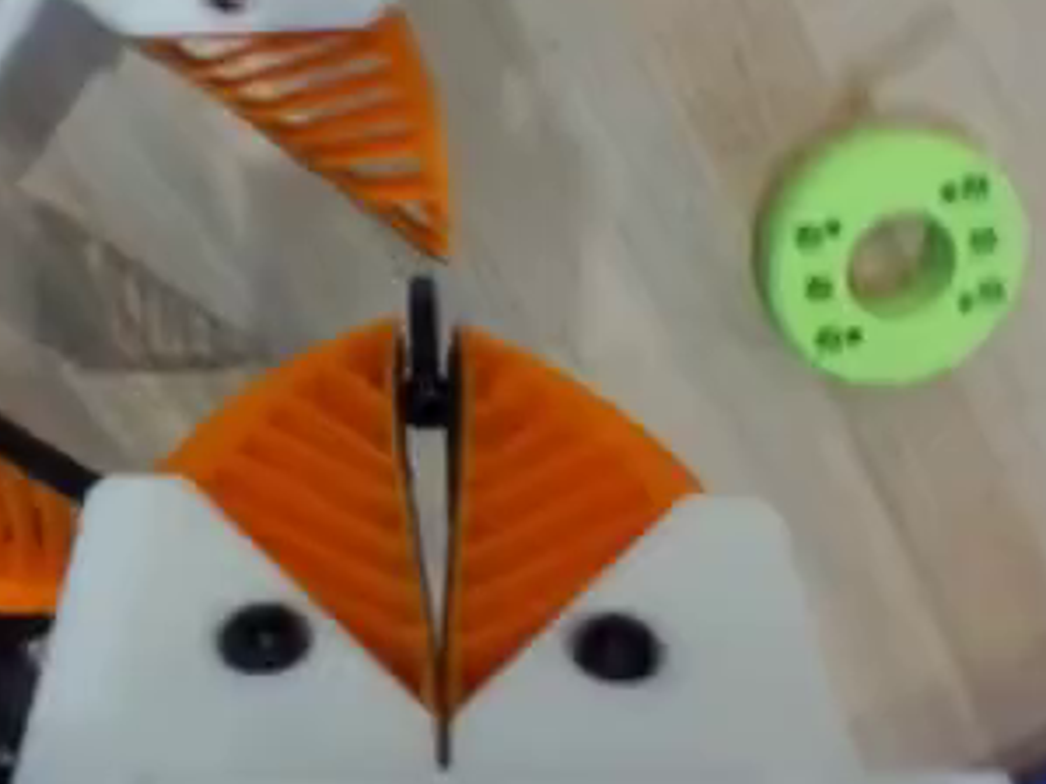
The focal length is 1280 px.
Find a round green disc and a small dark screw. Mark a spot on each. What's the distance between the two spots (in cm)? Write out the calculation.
Round green disc: at (893, 180), depth: about 42.5 cm
Small dark screw: at (264, 635), depth: about 14.1 cm
Difference in the image plane: about 19.4 cm
Depth difference = 42.5 - 14.1 = 28.4 cm
Distance = sqrt(difference in the image plane^2 + depth difference^2) = sqrt(19.4^2 + 28.4^2) = 34.4 cm
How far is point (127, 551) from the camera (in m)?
0.15
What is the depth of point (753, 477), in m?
0.48
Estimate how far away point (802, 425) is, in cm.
47.6
